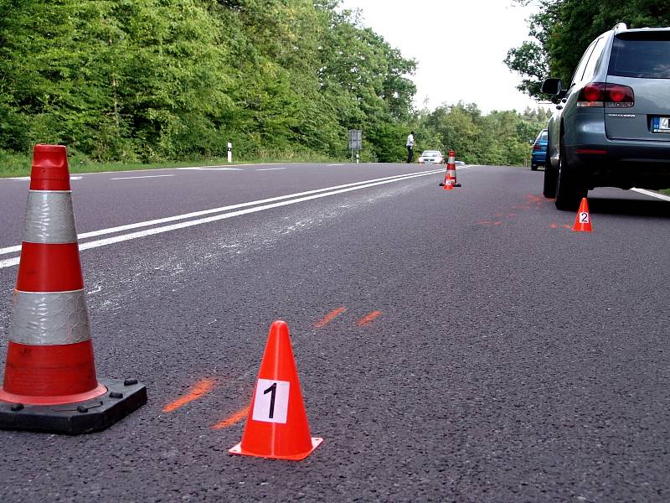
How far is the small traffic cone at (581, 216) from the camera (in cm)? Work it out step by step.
Endpoints: (584, 197), (583, 231)
True span ≈ 34.2 cm
Apparent span = sqrt((584 - 583)^2 + (231 - 197)^2) = 34 px
Focal length ≈ 810 px
Depth = focal length * true span / apparent span = 810 * 34.2 / 34 = 814.8 cm
